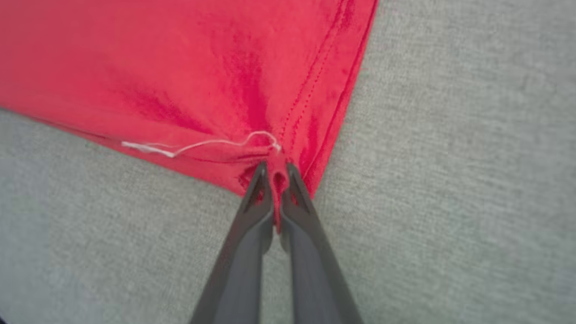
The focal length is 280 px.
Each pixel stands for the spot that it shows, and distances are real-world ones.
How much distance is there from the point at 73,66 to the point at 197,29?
8.2 centimetres

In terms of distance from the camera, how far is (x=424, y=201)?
11.0 centimetres

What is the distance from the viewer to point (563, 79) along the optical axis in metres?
0.110

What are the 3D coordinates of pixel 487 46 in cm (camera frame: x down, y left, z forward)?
(-4.8, -8.3, 11.8)

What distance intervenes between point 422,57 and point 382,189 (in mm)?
60

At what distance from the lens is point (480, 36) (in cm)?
11.9

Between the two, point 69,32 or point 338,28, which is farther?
point 69,32

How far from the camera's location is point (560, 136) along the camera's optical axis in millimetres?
106

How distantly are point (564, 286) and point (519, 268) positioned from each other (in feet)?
0.047

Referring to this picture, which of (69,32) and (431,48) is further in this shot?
(69,32)

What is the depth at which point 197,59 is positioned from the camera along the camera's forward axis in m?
0.136

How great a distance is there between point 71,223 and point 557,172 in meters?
0.217

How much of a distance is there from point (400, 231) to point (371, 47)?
7.9cm

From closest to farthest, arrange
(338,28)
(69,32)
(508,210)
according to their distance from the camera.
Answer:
(508,210)
(338,28)
(69,32)

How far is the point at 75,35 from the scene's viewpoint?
6.18 inches

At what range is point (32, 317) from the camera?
14.2 cm

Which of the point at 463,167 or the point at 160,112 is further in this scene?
the point at 160,112

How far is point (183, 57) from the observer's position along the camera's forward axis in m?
0.138

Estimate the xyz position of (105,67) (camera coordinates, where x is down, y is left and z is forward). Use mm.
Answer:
(-53, 104, 146)

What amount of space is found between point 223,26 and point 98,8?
0.092 meters

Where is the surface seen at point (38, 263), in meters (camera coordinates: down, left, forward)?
(0.057, 0.138, 0.143)

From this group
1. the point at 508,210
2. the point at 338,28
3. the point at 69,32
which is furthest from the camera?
the point at 69,32

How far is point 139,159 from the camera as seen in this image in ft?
0.445
